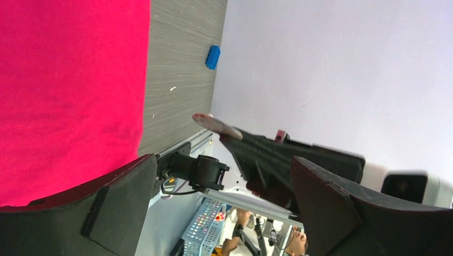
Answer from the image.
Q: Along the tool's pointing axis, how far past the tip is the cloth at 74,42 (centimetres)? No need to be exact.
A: Something like 18 centimetres.
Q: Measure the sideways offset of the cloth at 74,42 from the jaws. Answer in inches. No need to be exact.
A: Close to 7 inches to the left.
